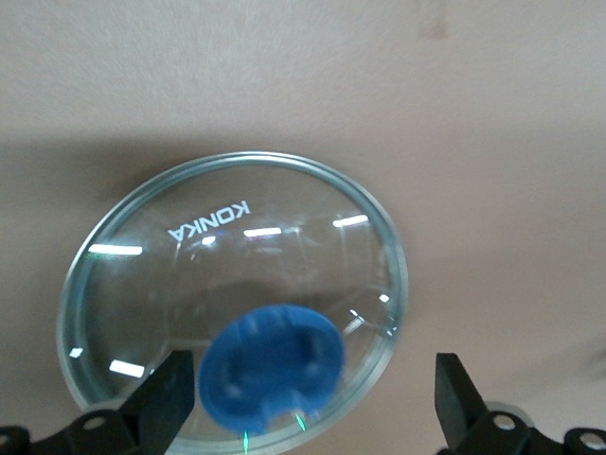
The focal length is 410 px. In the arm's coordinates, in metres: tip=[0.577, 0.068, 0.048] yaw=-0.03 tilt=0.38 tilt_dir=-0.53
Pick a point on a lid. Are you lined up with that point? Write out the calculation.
Lid: pixel (255, 261)
Spot straight below the gripper: (308, 343)
Gap right in the picture ~ -0.014 m
Gap up in the picture ~ 0.022 m
Picture right, in the arm's axes = (cos(yaw), sin(yaw)) = (cos(-0.03), sin(-0.03)) = (1.000, -0.030)
Picture up, in the arm's axes = (-sin(yaw), cos(yaw)) = (0.030, 1.000)
Move = gap right * picture right + gap up * picture up = -0.014 * (1.000, -0.030) + 0.022 * (0.030, 1.000) = (-0.013, 0.022) m
Target = tip + move = (0.577, 0.068) + (-0.013, 0.022) = (0.564, 0.090) m
Distance to move = sqrt((-0.013)**2 + 0.022**2) = 0.026 m
Lined up (within 0.02 m)? 0.026 >= 0.02, so no
